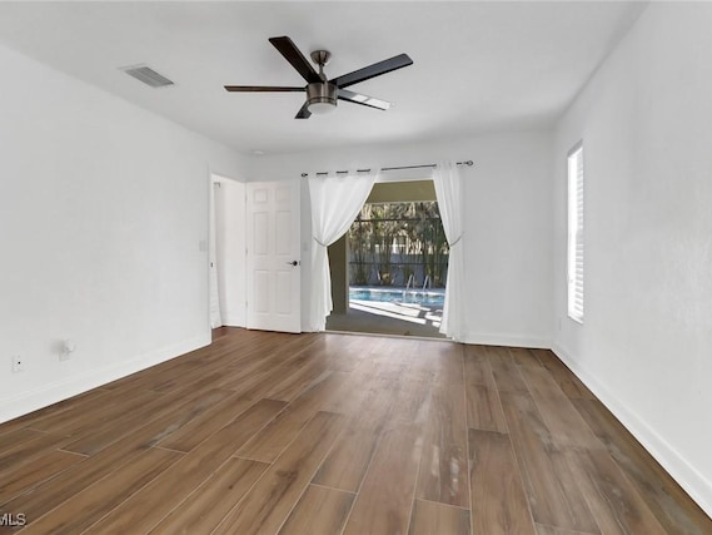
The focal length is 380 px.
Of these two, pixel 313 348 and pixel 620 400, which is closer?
pixel 620 400

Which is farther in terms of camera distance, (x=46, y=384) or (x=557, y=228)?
(x=557, y=228)

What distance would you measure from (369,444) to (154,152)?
339 cm

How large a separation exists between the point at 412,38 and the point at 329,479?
2667 mm

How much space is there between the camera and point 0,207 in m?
2.43

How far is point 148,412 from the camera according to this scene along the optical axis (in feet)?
8.61

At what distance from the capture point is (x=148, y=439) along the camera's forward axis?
2.25m

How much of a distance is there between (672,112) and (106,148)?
3972 millimetres

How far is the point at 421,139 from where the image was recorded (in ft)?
15.7

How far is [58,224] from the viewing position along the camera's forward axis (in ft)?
9.22

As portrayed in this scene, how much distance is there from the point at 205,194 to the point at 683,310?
4.41m

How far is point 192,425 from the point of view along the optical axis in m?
2.43

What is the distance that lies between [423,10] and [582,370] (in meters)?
3.08

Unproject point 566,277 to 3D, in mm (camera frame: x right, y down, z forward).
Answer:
(2163, 104, 4034)

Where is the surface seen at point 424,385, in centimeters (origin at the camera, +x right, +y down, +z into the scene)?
(58, 100, 325)

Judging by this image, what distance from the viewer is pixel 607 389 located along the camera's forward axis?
9.27ft

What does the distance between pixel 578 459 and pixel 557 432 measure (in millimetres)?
313

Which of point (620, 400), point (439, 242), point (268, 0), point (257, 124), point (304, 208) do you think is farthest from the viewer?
point (439, 242)

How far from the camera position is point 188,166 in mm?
4239

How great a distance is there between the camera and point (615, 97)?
2.71 meters

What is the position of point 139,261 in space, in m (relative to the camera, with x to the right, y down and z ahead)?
(-2.10, -0.06, 3.60)

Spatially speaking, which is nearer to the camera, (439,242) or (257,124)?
(257,124)

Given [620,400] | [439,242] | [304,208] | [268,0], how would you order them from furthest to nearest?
1. [439,242]
2. [304,208]
3. [620,400]
4. [268,0]
